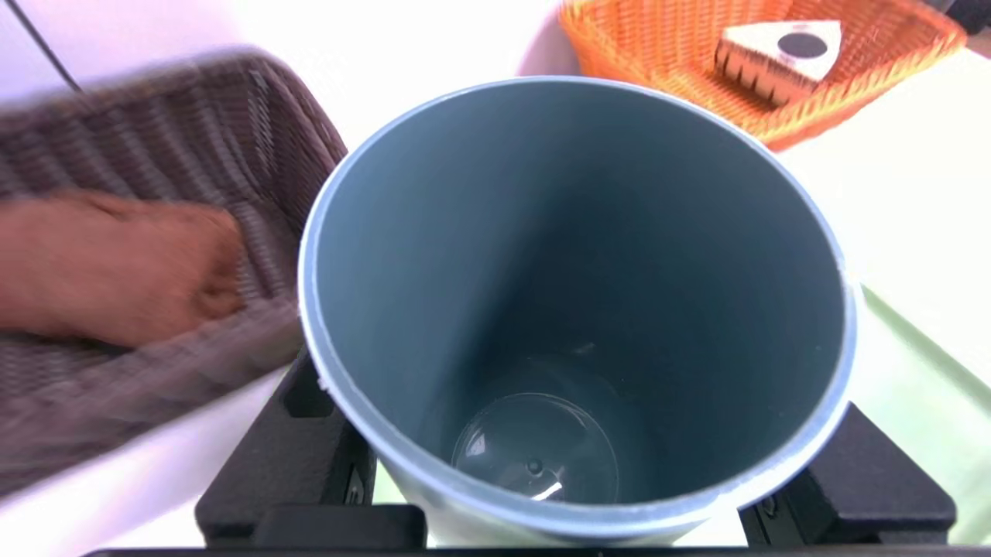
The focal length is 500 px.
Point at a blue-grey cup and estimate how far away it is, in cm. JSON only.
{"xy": [574, 310], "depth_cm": 14.3}
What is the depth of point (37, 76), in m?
0.268
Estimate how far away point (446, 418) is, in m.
0.158
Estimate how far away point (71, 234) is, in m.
0.263
